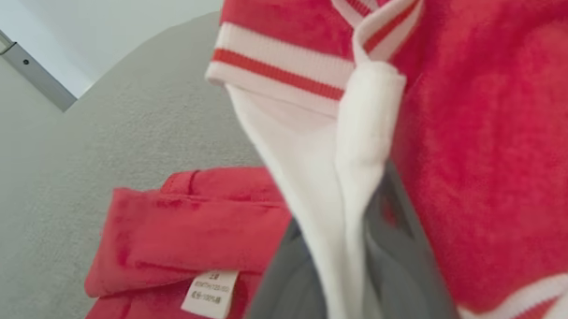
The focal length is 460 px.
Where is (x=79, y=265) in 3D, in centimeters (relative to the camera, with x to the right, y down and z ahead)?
(-12.4, 6.5, 31.1)

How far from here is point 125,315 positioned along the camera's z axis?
0.227 m

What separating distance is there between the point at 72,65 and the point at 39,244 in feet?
3.048

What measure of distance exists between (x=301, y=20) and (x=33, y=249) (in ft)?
1.051

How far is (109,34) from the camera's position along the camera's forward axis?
102.6cm

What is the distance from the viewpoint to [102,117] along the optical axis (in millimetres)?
511

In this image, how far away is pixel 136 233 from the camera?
23.1 cm

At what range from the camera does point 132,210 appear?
0.239 m

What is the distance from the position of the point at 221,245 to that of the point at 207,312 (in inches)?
1.08

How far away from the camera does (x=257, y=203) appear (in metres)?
0.211

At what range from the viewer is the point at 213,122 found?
0.352 meters

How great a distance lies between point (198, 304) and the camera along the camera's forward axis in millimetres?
201

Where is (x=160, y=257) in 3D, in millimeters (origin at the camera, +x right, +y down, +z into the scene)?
(-53, 43, 214)

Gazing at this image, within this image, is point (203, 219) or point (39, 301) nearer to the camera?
point (203, 219)

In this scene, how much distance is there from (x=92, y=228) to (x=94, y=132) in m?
0.179

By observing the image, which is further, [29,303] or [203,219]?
[29,303]
